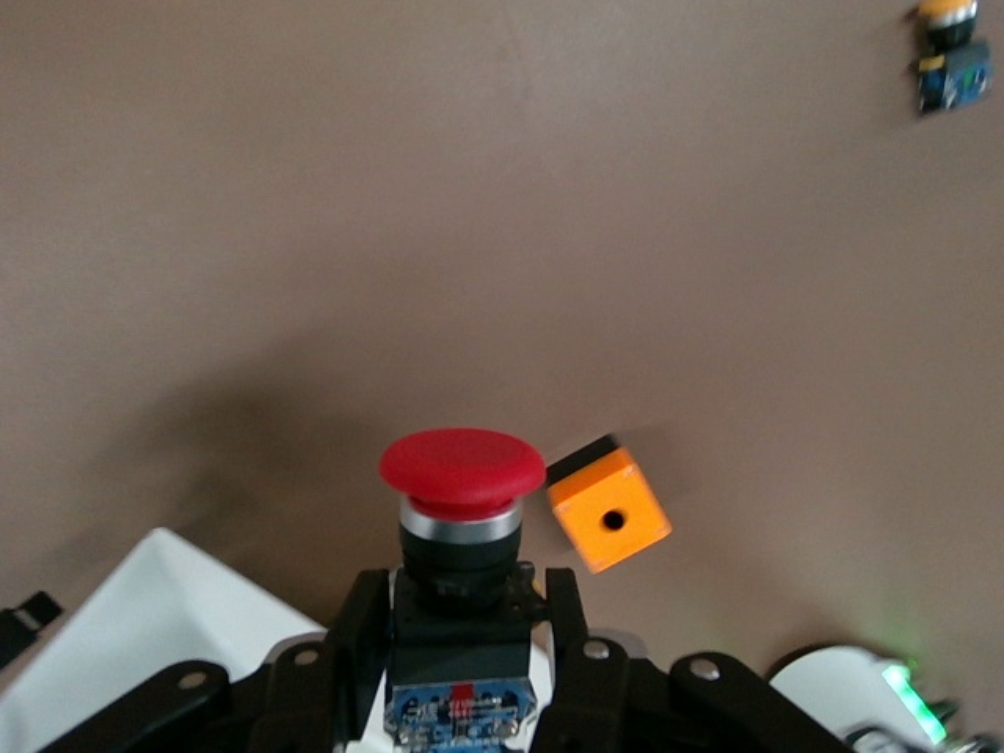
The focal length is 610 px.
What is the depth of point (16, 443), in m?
0.48
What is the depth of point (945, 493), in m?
0.60
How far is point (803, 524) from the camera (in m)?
0.59
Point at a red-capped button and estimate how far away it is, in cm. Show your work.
Position in the image: (461, 474)
Endpoints: (381, 474), (545, 474)
Size in pixels = 545 - 381 = 164 px
True size ≈ 3.9 cm
Depth = focal length × true size / size in pixels = 610 × 3.9 / 164 = 14.5 cm
